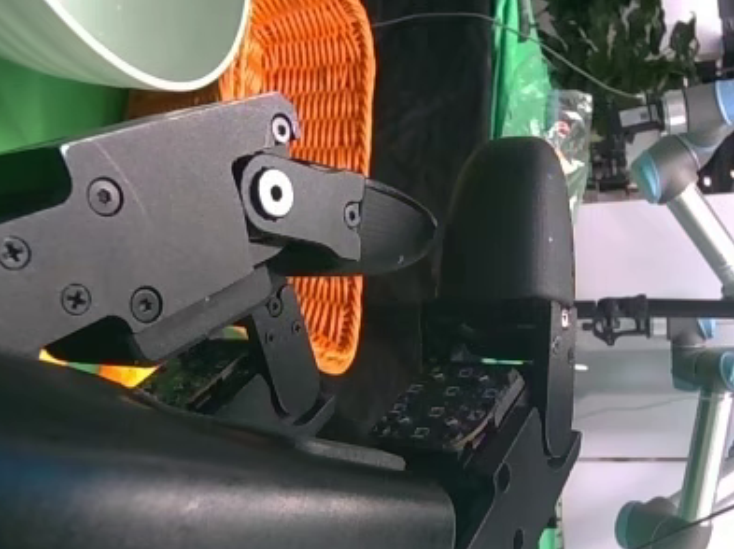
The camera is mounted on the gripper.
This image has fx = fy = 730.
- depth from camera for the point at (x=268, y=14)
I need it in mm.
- 555 millimetres.
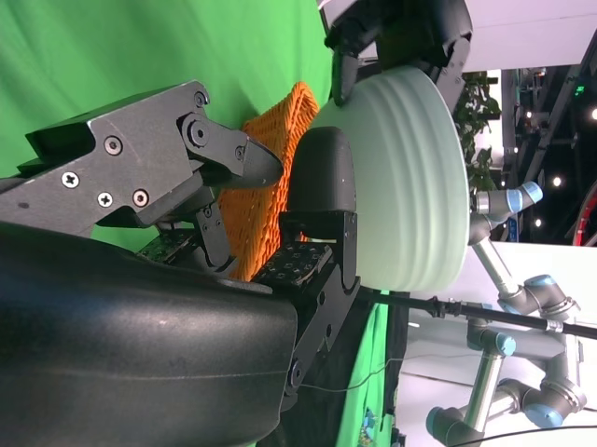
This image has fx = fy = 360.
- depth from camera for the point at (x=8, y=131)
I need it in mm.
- 214 millimetres.
